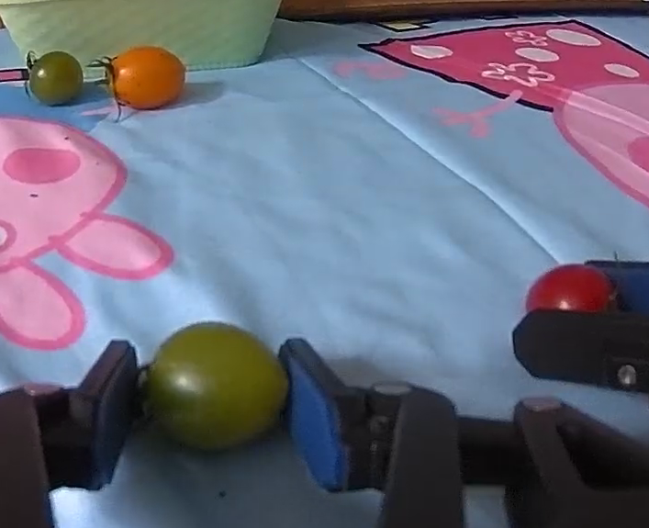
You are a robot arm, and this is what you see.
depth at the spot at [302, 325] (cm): 19
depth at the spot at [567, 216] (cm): 24
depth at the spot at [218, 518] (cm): 13
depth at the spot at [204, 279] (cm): 20
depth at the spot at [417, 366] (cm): 18
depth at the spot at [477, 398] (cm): 17
